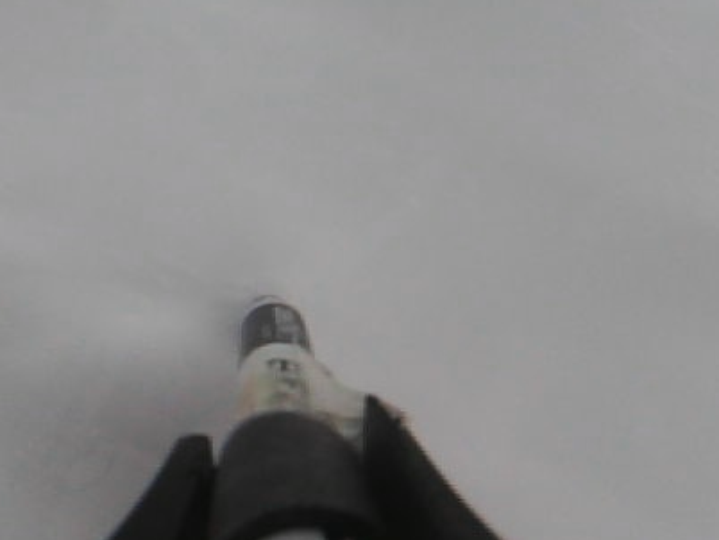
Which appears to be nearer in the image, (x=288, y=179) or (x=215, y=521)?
(x=215, y=521)

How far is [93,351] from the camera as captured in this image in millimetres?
229

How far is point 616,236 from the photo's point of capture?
217 millimetres

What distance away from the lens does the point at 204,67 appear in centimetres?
20.7

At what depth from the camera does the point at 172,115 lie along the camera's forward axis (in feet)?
0.687

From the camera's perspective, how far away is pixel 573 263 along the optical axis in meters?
0.216

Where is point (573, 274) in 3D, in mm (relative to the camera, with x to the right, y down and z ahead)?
(51, 1, 216)

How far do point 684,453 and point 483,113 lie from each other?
0.093m

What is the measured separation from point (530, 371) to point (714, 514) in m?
0.055

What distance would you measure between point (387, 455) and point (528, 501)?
0.128m

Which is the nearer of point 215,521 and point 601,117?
point 215,521

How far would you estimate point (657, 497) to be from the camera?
0.219 m

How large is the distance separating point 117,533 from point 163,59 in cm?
14.4

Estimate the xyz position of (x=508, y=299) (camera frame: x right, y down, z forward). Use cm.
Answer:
(3.5, 0.7, 21.5)

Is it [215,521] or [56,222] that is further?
[56,222]

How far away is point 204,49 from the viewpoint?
0.206 meters

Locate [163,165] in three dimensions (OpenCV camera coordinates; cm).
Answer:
(-4.8, -2.6, 21.2)

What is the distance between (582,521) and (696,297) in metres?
0.060

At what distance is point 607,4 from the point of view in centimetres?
20.9

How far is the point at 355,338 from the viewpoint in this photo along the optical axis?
0.709 feet

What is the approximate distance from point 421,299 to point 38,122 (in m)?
0.103
